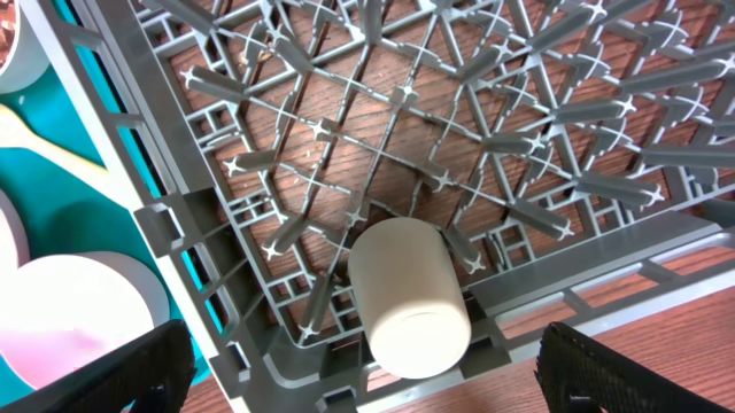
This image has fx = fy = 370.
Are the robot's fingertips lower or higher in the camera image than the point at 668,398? higher
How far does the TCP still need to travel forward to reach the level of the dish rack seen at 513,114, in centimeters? 21.4 cm
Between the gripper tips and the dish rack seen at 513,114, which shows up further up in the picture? the dish rack seen at 513,114
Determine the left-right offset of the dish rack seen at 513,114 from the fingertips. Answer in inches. right: 4.4 in
